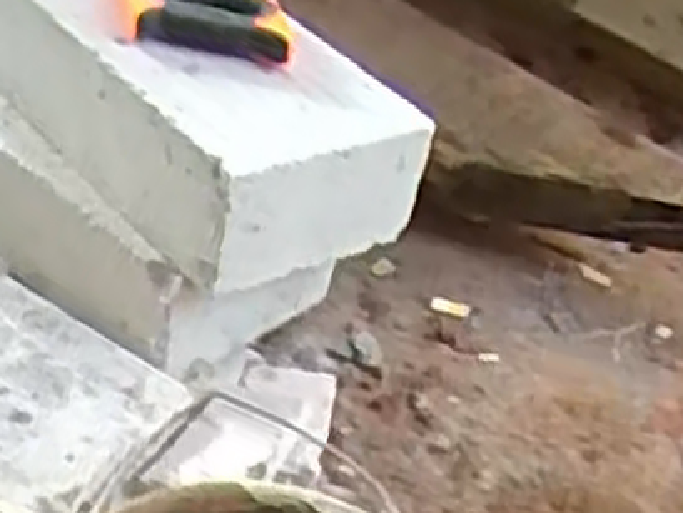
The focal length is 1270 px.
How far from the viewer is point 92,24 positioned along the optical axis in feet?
2.864

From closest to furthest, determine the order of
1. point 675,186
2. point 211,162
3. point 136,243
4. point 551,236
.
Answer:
point 211,162
point 136,243
point 675,186
point 551,236

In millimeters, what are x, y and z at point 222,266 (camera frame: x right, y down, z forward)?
(-76, 6, 811)

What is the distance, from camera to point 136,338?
0.885 metres

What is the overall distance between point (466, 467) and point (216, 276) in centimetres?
23.0

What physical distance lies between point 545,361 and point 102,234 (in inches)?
14.01

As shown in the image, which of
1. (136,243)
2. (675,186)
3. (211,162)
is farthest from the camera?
(675,186)

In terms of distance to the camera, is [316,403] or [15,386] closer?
[15,386]

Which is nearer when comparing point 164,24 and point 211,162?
point 211,162

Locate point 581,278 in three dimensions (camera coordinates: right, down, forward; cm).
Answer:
(19.9, 1.8, 107.2)

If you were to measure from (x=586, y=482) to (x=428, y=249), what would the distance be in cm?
24.3

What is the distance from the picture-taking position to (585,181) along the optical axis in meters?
1.009

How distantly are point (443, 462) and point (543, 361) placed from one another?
137mm

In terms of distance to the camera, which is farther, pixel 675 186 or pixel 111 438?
pixel 675 186

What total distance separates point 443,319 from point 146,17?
13.22 inches

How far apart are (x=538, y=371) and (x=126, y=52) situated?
39.3 cm

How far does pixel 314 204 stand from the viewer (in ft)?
2.736

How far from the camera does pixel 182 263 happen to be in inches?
32.99

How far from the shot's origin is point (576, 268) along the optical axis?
1073 mm

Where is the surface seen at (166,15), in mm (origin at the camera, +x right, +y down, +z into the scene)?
(-123, -168, 878)

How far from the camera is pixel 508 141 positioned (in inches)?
40.39

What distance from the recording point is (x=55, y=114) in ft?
3.006

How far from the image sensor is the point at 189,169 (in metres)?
0.801
